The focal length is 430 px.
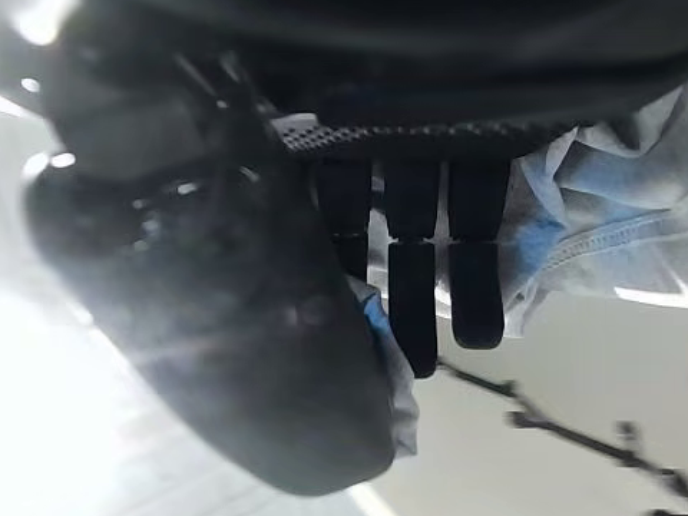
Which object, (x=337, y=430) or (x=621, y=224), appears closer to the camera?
(x=337, y=430)

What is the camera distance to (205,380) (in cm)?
6.5

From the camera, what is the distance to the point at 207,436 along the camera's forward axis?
6.9cm

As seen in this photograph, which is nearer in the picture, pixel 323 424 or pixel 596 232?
pixel 323 424

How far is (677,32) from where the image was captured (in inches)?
2.30

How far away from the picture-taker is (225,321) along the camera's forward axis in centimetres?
6.2

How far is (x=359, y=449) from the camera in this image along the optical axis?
0.07 metres

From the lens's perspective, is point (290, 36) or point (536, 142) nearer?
point (290, 36)

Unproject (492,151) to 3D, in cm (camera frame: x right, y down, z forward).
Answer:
(2.9, -2.1, 8.5)

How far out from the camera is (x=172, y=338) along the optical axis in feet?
0.20

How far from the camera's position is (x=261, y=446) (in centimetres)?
6.9

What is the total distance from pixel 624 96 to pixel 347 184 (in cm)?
5.0

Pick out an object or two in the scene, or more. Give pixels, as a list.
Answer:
- cloth (645, 209)

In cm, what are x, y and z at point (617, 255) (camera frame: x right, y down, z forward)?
(6.6, -0.1, 9.9)

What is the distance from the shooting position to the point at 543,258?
104 mm

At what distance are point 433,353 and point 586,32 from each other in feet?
0.23

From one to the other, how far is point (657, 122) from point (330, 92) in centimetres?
6.4
